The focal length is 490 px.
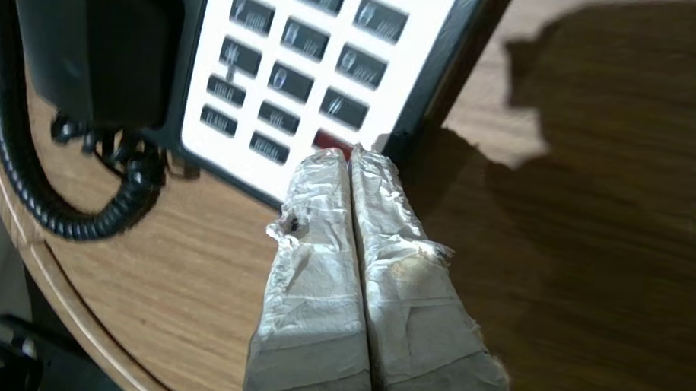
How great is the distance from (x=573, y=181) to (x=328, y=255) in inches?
5.07

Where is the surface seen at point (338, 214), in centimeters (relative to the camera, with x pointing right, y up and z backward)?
(-0.2, -0.4, -9.9)

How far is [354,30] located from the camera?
150mm

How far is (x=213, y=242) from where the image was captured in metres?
0.23

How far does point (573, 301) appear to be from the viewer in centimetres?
19.8

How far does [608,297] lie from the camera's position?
0.19 m

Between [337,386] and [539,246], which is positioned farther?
[539,246]

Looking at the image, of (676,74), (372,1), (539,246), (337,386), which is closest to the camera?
(337,386)

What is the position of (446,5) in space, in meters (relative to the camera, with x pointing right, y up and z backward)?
(0.027, 0.053, -0.139)

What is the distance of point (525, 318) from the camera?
205 mm

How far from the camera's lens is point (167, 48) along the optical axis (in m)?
0.17

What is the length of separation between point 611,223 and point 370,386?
14.9 centimetres

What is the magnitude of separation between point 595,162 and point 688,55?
0.138 ft

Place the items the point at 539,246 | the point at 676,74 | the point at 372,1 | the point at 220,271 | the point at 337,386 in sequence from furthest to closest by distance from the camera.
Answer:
the point at 220,271, the point at 539,246, the point at 676,74, the point at 372,1, the point at 337,386

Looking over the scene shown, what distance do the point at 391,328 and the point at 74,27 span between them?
13.5cm

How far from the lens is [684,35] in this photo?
16.3cm

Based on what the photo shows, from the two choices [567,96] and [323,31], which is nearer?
[323,31]

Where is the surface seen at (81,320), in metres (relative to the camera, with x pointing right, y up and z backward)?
(-0.156, -0.073, -0.273)

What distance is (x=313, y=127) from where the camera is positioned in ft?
0.55

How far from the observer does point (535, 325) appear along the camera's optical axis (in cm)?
20.5

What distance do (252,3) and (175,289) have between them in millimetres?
157

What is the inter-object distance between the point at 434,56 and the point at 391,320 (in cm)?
9.1

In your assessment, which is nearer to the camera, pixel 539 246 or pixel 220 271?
pixel 539 246
